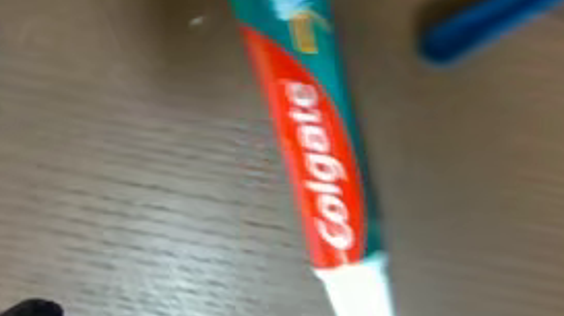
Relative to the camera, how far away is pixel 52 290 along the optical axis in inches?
8.41

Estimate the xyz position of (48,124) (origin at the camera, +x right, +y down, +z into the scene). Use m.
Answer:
(-0.066, -0.010, 0.204)

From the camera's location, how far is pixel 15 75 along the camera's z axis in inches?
7.90

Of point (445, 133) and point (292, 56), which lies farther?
point (445, 133)

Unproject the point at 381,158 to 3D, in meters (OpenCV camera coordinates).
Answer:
(0.031, 0.000, 0.206)

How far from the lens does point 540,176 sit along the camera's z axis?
0.208m

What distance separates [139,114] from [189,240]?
0.041 m

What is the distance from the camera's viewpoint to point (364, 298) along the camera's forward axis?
0.196 meters

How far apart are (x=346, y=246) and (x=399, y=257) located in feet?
0.101

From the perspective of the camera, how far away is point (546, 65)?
0.659ft

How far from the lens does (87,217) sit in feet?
0.686

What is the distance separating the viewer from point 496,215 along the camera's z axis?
21.1 cm

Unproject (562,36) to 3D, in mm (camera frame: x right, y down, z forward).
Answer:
(88, -38, 199)

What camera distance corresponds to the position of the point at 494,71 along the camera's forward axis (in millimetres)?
201

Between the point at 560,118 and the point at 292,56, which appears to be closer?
the point at 292,56

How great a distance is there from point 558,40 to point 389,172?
0.068 metres

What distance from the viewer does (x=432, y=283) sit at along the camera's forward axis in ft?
0.705

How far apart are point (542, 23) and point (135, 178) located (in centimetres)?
13.3

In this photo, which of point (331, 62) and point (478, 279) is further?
point (478, 279)

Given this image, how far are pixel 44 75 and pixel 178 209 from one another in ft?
0.179

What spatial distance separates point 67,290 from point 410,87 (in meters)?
0.119
